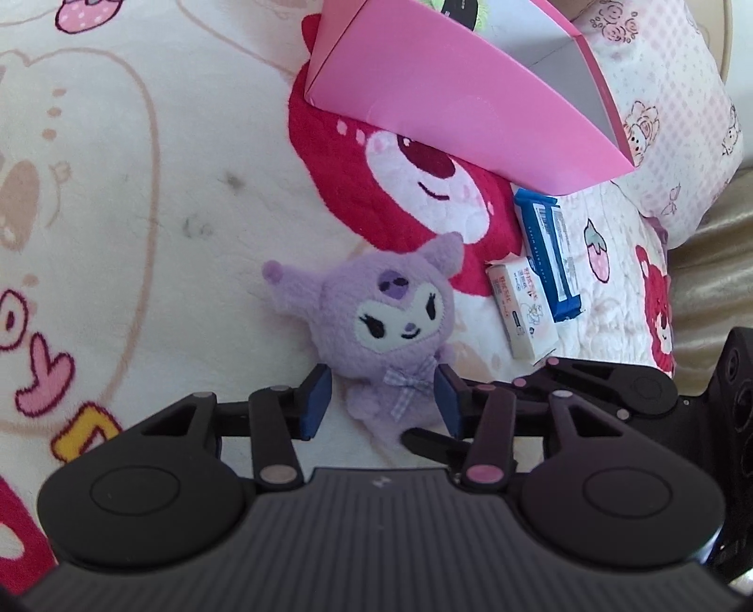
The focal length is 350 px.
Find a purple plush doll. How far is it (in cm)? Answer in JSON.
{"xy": [380, 317], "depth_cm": 15.5}
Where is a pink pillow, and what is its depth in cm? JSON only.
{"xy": [647, 88], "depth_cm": 34.7}
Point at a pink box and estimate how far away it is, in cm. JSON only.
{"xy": [532, 113], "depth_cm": 20.5}
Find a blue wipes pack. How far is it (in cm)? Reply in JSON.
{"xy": [540, 213], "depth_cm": 28.9}
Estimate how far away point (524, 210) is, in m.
0.290
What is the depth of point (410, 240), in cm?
22.5
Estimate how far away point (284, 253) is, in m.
0.178
